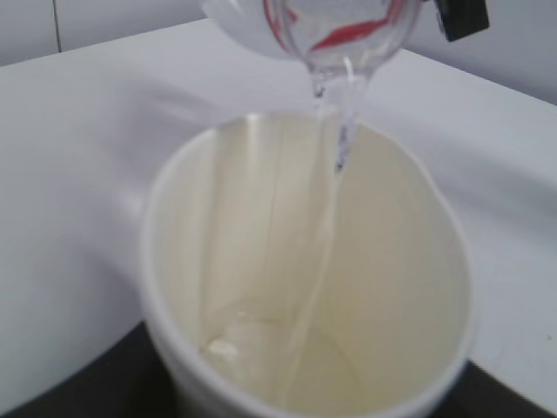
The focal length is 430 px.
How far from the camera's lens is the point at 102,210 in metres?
0.239

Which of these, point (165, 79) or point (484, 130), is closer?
point (165, 79)

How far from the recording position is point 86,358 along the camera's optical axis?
0.171m

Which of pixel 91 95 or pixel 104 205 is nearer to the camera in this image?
pixel 104 205

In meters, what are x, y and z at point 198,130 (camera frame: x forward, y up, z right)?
(0.330, 0.050, -0.062)

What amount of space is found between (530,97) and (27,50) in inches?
23.09

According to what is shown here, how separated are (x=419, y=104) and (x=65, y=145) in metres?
0.354

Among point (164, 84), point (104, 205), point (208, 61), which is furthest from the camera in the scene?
point (208, 61)

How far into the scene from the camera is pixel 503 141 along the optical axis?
433 millimetres

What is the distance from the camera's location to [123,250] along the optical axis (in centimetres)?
21.9

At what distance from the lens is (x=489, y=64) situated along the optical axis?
1.996ft

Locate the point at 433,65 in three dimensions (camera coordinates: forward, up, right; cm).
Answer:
(60.5, 18.1, 21.8)

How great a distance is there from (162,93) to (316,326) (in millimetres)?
261

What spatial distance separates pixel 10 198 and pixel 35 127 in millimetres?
76

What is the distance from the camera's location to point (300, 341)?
0.579ft

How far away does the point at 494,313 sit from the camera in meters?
0.236

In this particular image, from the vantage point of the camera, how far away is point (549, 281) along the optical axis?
0.268m

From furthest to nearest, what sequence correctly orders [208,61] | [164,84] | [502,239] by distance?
[208,61]
[164,84]
[502,239]

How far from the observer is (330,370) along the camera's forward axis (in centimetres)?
16.8

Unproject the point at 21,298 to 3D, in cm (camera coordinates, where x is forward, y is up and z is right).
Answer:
(18.6, -4.4, -11.1)

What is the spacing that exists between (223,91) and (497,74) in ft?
1.392

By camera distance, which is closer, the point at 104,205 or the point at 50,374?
the point at 50,374

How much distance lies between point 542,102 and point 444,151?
0.932ft
